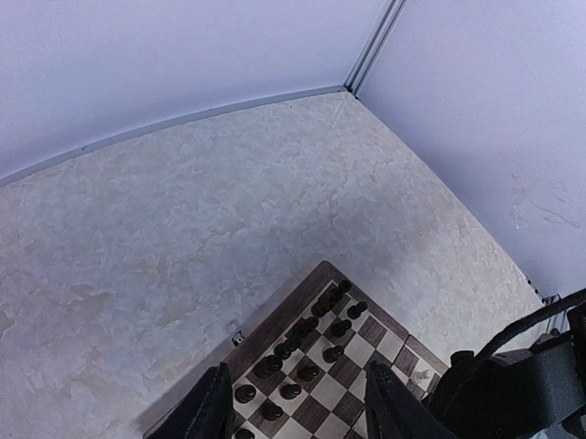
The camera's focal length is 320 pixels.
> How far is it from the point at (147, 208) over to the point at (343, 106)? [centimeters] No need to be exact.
48 centimeters
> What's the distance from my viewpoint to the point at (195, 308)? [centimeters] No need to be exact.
33 centimeters
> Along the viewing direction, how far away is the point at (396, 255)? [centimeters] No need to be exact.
47 centimeters
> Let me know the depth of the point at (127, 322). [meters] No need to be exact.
0.30 meters
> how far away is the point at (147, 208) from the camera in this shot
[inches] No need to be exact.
15 inches
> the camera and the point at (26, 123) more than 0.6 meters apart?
No
